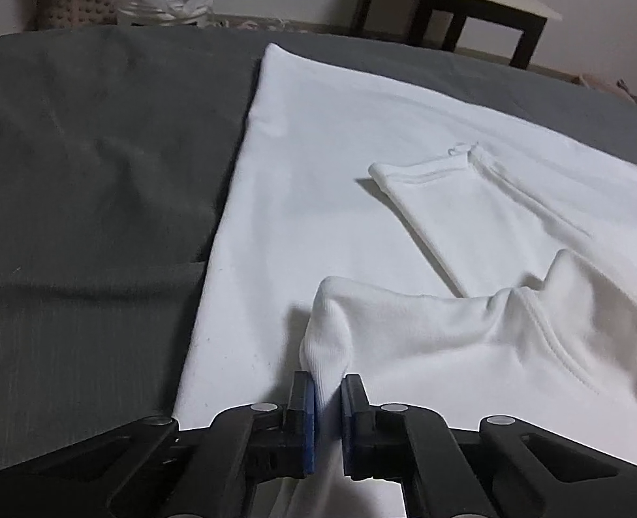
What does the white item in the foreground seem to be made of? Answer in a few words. Soft fabric
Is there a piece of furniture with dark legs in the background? Yes, furniture with dark legs stands in the background.
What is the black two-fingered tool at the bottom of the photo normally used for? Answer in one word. Gripping
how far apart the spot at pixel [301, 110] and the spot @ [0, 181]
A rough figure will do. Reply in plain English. The Euclidean distance from the spot at pixel [301, 110] to the spot @ [0, 181] measures 16 centimetres.
